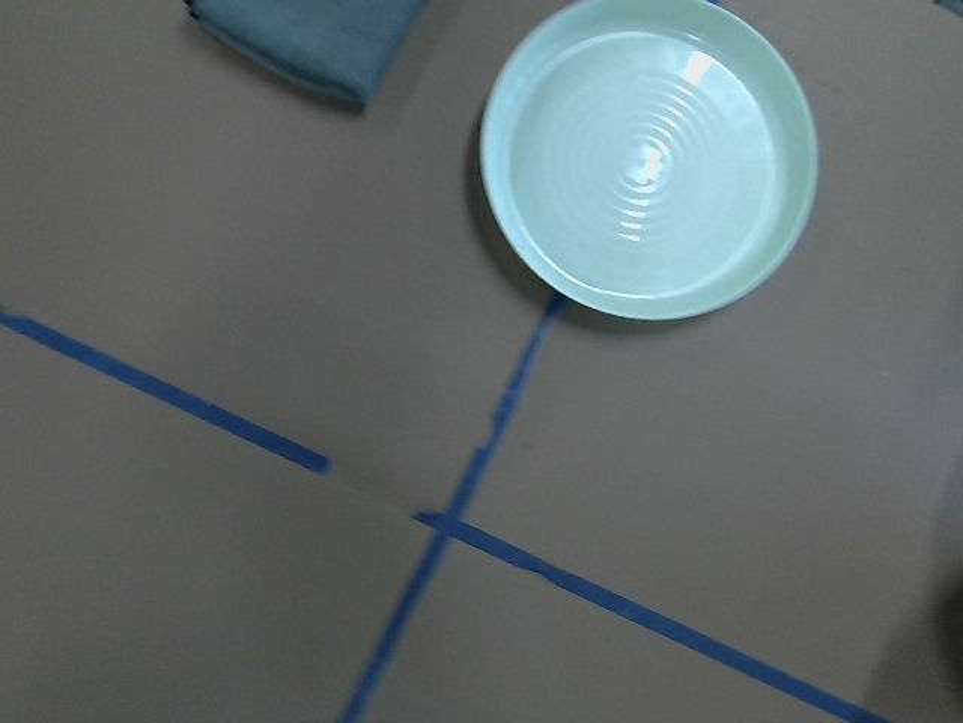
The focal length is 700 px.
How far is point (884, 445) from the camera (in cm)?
39.5
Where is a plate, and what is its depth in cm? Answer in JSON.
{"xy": [650, 157], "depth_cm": 39.0}
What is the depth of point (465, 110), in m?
0.39
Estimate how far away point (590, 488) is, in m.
0.38
